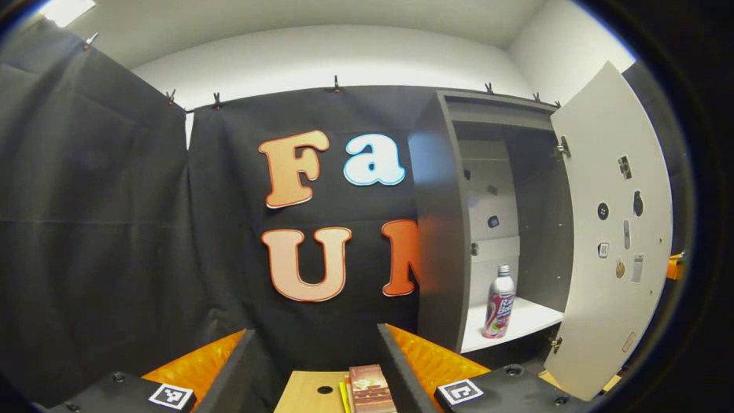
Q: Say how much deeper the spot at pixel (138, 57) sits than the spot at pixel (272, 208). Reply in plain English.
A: About 29.6 cm further away.
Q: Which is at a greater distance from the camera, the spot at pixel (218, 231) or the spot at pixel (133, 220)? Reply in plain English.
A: The spot at pixel (218, 231) is deeper.
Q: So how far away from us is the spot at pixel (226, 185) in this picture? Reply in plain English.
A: That's 93.1 cm.
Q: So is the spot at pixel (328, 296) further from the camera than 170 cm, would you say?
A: No.
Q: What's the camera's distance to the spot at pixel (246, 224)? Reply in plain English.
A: It's about 92.7 cm away.
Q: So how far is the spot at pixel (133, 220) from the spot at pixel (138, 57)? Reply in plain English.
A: Estimated: 235.5 cm.
